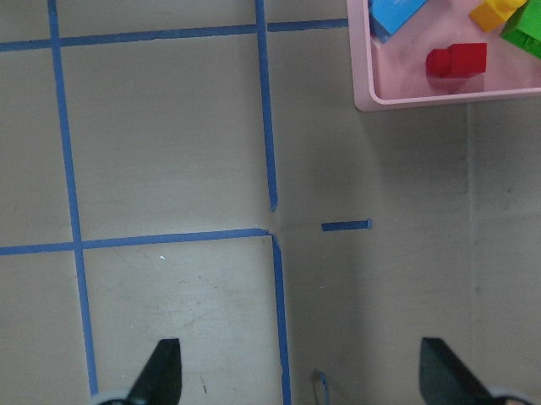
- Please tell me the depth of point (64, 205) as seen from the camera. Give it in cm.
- Point (64, 205) sits 47.8 centimeters from the camera.
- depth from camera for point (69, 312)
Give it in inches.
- The estimated depth of point (69, 312) from the camera is 19.4 inches.
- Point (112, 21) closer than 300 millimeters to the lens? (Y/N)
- N
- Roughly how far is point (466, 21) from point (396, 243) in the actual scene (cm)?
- The distance from point (466, 21) to point (396, 243) is 27.4 centimeters.
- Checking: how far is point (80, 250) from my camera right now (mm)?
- Point (80, 250) is at a depth of 484 millimeters.
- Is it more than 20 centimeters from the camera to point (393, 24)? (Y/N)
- Y
